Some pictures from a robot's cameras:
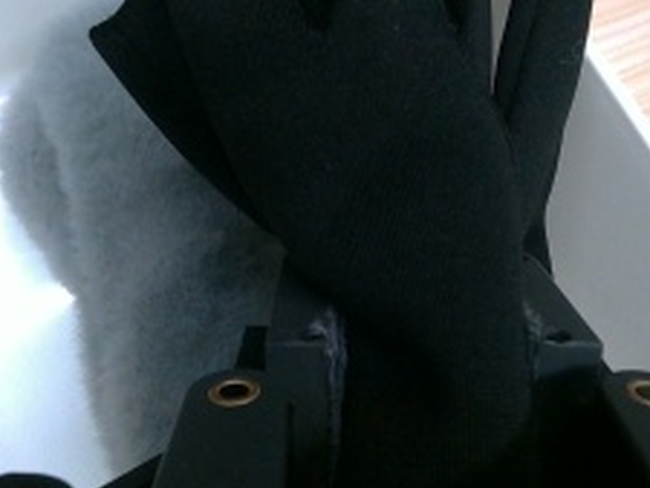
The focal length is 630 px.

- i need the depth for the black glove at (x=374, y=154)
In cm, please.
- Roughly 8.7 centimetres from the viewpoint.
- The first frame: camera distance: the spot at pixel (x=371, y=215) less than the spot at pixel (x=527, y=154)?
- yes
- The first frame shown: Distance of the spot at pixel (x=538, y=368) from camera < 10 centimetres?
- yes
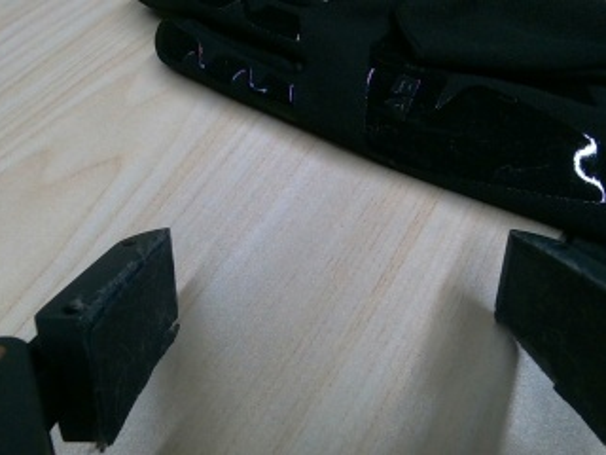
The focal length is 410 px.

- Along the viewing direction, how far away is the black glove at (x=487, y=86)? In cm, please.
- Depth: 12.7 centimetres.
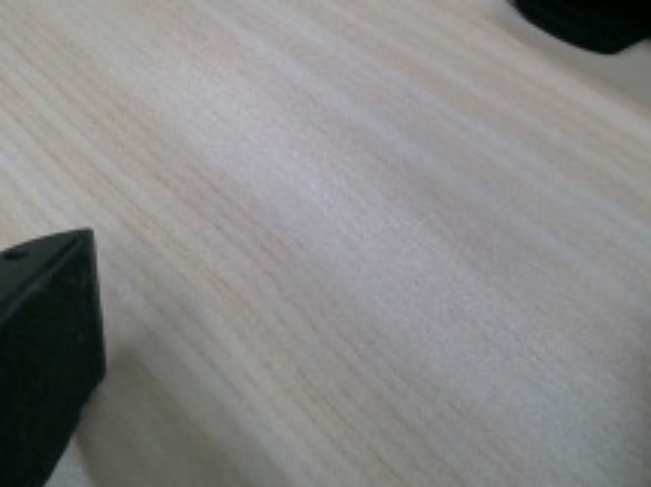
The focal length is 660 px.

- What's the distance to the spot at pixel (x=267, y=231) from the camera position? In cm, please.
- Around 11.1 centimetres.
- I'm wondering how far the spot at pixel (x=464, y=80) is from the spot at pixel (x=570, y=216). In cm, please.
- The distance is about 3.3 centimetres.
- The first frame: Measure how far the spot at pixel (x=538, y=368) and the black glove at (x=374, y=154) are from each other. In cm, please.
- Looks like 3.6 centimetres.
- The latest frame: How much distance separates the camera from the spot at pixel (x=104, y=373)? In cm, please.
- That's 10.0 centimetres.
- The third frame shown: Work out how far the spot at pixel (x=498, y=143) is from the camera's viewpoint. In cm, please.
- The spot at pixel (x=498, y=143) sits about 11.6 centimetres away.
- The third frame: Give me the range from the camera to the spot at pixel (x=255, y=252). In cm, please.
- The spot at pixel (x=255, y=252) sits about 10.9 centimetres away.
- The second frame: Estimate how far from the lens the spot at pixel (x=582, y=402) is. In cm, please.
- The camera is 6.9 centimetres from the spot at pixel (x=582, y=402).
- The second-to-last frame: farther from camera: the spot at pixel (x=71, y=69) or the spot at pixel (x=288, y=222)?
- That's the spot at pixel (x=71, y=69).
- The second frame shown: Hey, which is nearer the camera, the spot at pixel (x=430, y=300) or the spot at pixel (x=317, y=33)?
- The spot at pixel (x=430, y=300).
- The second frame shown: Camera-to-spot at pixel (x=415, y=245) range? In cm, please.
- 11.5 centimetres or so.
